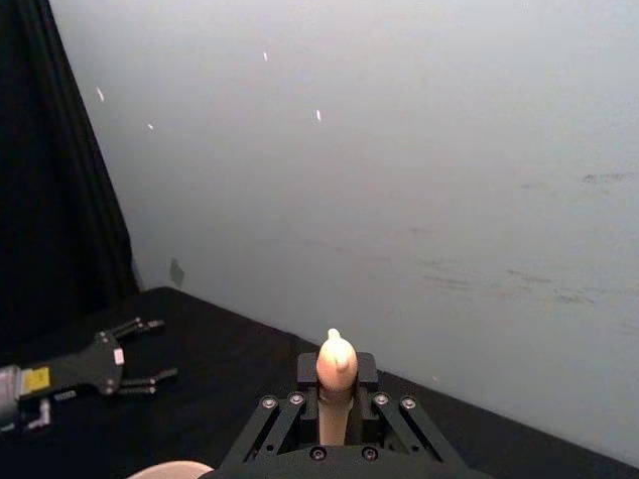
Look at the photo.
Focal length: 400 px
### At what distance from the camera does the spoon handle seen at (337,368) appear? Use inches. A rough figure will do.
approximately 6 in

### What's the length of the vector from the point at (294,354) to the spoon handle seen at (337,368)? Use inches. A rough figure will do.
approximately 20 in

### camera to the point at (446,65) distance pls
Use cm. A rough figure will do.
approximately 38 cm

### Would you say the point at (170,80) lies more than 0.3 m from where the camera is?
yep

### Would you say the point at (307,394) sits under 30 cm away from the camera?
yep

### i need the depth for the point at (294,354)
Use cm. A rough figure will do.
approximately 62 cm

